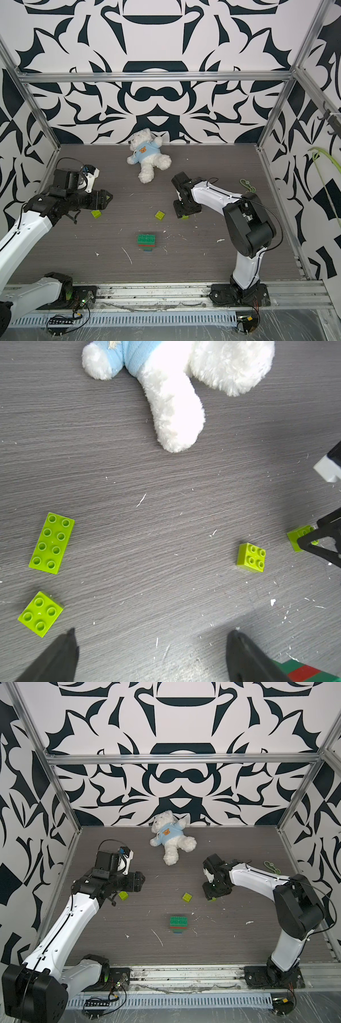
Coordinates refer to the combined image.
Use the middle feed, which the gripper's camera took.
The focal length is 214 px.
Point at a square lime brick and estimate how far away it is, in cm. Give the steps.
Location: (40, 613)
Endpoints: (28, 605), (53, 623)
Apparent size = √((53 − 28)² + (623 − 605)²) = 31 px
True size ≈ 3.1 cm
Distance = focal length × true size ÷ apparent size = 214 × 3.1 ÷ 31 = 21.4 cm
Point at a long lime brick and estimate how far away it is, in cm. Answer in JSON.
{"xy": [52, 542], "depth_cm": 25.1}
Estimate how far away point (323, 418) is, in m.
0.45
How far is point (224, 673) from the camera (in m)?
0.28
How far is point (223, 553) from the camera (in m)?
0.32
